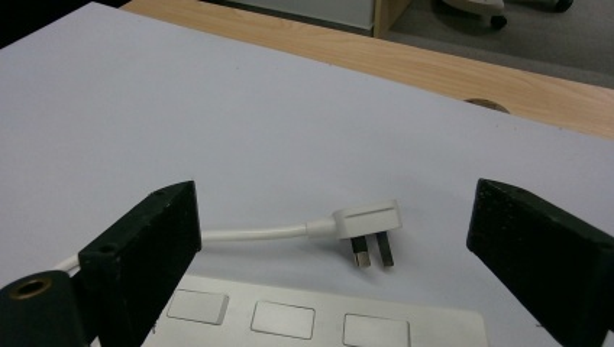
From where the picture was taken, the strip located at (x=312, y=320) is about 148 millimetres away.
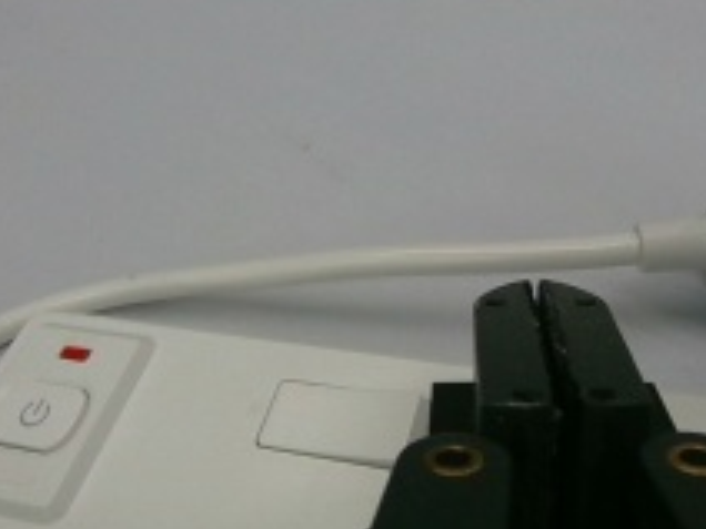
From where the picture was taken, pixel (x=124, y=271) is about 202 millimetres away.
